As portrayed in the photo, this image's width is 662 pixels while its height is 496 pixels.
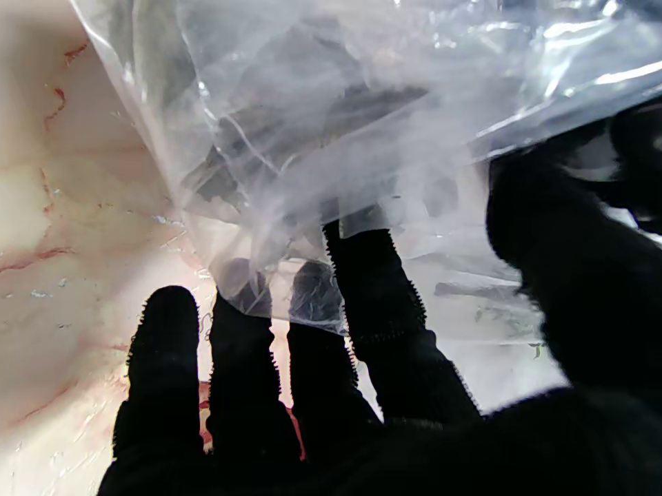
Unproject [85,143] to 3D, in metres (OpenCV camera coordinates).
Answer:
(-0.121, -0.052, 0.182)

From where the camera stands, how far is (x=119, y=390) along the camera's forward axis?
214 millimetres

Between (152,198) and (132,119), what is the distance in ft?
0.148

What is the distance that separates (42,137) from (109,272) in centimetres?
7.4

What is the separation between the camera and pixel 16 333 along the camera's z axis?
0.529ft

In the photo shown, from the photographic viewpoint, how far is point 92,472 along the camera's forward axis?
0.204m

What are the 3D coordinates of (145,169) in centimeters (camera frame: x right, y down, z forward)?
(-10.9, -4.6, 21.8)

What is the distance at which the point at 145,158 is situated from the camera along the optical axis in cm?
21.7

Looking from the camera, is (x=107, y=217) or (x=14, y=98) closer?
(x=14, y=98)

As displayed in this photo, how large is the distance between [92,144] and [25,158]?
0.034 meters

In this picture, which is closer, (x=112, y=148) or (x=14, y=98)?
(x=14, y=98)

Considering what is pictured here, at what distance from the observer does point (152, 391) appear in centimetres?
10.6

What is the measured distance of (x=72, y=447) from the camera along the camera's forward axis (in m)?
0.192

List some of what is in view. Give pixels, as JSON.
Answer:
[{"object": "hanging bag", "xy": [325, 124]}]

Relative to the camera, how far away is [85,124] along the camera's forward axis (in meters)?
0.181

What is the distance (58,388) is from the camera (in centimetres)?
18.1

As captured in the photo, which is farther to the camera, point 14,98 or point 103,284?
point 103,284

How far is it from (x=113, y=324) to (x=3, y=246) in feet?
0.230
